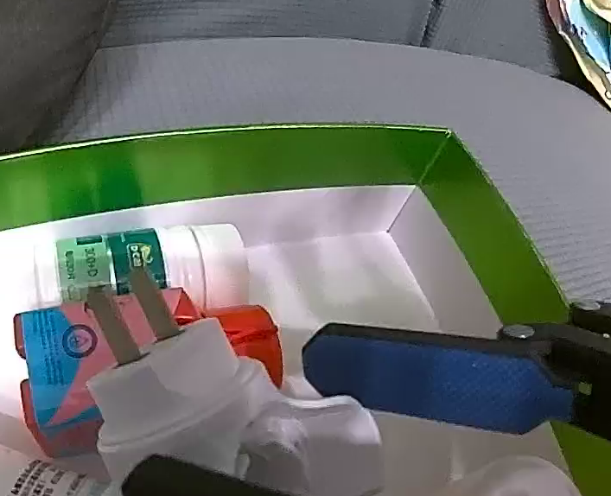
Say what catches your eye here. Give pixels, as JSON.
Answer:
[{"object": "green-label white bottle", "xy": [141, 259]}]

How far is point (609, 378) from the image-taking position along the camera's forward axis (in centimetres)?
10.2

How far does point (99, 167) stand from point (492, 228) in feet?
0.464

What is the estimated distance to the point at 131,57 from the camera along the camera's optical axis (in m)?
0.314

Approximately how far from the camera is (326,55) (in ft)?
1.240

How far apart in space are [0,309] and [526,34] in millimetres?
546

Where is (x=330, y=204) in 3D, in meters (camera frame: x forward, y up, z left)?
(0.221, 0.018, -0.011)

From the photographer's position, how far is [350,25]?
0.442m

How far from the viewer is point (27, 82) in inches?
7.02

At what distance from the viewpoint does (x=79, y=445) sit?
4.95 inches

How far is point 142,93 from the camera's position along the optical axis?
287mm

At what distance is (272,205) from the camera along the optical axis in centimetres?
20.6

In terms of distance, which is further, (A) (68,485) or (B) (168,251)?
(B) (168,251)

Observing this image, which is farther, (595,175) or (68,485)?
(595,175)

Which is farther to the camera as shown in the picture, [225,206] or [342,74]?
[342,74]

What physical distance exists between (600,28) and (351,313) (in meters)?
0.507

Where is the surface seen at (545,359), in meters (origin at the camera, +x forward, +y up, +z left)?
(0.114, -0.023, -0.057)

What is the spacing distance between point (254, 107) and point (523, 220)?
0.581 ft
